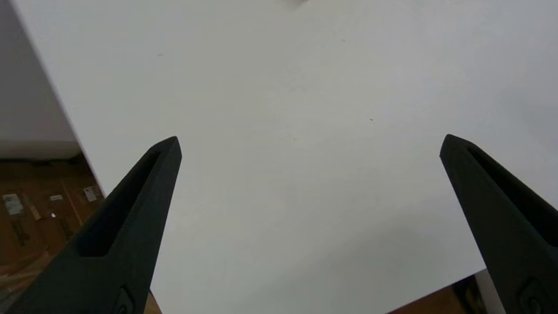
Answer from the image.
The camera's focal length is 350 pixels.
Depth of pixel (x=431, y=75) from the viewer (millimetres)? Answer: Around 321 mm.
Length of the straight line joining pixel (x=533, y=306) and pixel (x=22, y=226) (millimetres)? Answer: Around 1188 mm.
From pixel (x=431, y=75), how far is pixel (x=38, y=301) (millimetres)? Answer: Around 334 mm.
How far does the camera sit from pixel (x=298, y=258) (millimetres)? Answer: Around 356 mm.
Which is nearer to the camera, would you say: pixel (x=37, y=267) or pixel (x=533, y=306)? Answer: Pixel (x=533, y=306).
